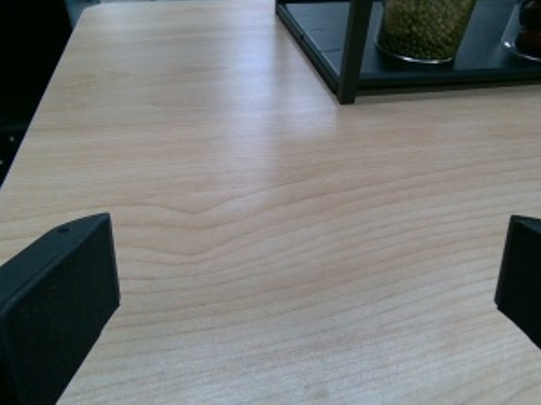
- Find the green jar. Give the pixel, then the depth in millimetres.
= <427, 20>, 275 mm
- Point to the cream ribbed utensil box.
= can't see any cream ribbed utensil box
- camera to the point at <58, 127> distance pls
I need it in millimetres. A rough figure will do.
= 233
